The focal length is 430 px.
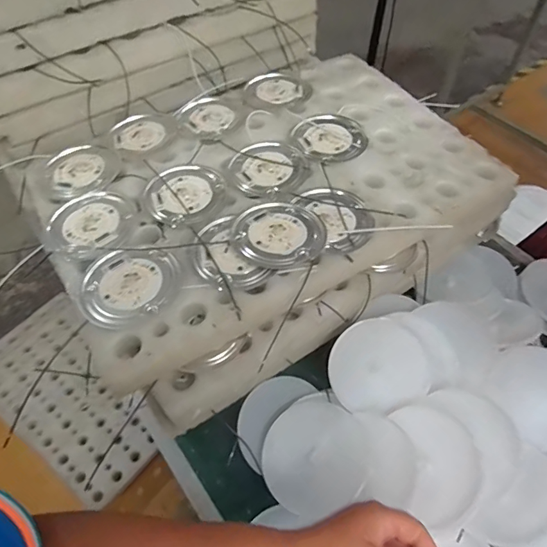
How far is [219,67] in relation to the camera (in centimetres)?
68.1

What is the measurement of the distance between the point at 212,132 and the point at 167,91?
0.411 ft

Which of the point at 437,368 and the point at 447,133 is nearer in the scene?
the point at 437,368

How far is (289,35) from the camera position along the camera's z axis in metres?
0.719

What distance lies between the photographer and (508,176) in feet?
1.834

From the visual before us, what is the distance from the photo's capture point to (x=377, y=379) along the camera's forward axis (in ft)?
1.602

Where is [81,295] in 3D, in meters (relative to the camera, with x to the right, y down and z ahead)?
(-0.198, 0.023, 0.440)

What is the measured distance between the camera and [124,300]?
17.16 inches

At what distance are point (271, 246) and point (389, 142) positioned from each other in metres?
0.260

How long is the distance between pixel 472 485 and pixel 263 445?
20.9 cm

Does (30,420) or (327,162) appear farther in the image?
(30,420)

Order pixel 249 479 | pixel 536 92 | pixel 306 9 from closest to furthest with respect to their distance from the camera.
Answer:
pixel 249 479
pixel 306 9
pixel 536 92

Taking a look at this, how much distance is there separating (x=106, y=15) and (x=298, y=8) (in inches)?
12.54

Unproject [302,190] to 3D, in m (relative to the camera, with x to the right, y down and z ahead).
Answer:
(0.036, -0.103, 0.532)

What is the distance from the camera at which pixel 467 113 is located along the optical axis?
224.0cm

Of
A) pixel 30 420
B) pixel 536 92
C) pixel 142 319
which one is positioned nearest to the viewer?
pixel 142 319

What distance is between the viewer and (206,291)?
1.468 ft

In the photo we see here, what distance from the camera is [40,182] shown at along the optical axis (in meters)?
0.553

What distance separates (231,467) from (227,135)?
0.427m

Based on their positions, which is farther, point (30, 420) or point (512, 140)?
point (512, 140)

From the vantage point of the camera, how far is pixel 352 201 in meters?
0.513

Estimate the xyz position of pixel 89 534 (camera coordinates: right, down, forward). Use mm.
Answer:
(-130, 184, 302)

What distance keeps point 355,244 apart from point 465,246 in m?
0.241
